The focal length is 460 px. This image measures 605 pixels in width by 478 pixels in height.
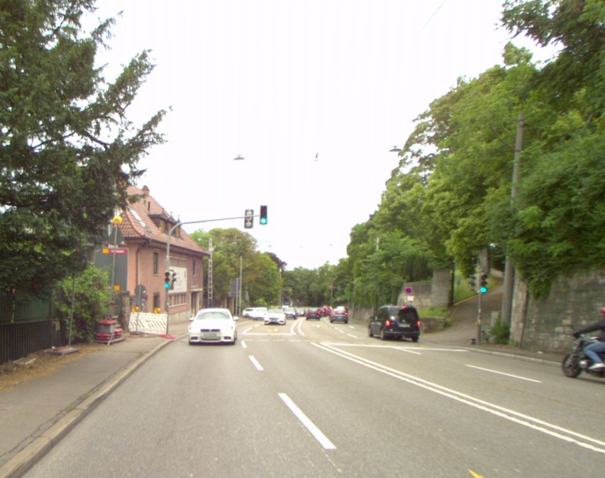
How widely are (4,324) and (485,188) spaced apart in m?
29.8

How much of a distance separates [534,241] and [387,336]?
974 cm

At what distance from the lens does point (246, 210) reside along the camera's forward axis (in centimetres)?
2294

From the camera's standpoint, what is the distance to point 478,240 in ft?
99.9

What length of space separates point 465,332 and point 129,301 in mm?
17876

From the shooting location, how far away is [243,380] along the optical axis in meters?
9.20

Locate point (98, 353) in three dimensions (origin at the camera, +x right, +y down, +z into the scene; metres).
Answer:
(-6.07, 3.33, 12.31)

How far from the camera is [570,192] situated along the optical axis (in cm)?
1690

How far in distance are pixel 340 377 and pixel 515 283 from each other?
13.4 meters

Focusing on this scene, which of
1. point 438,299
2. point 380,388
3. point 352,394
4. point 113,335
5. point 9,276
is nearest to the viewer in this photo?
point 9,276

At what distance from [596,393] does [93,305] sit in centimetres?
1284

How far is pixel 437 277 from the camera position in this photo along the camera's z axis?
34961 mm

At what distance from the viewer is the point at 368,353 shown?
1526 centimetres

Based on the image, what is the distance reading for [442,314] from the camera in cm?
2964

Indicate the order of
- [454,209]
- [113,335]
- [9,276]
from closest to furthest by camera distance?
[9,276] → [113,335] → [454,209]

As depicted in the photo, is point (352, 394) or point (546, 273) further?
point (546, 273)

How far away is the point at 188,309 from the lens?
38.2 metres

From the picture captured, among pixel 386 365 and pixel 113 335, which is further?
pixel 113 335

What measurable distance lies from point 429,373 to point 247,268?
61.3 metres

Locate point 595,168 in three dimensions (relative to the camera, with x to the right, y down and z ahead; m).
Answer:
(7.98, -1.79, 15.98)

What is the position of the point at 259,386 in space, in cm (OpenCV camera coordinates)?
(-86, 281, 844)

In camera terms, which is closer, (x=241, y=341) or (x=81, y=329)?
(x=81, y=329)

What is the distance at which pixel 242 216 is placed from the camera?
22.6 metres
